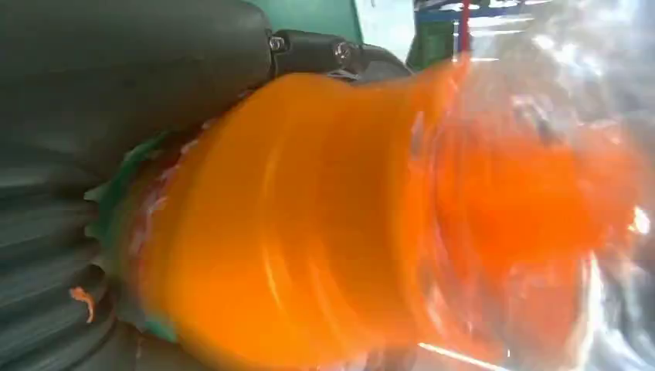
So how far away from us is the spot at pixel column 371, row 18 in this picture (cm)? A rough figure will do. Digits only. 90
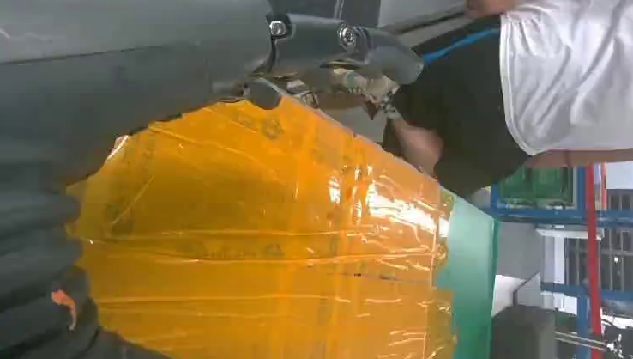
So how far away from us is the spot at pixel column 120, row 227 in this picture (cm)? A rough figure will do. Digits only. 20
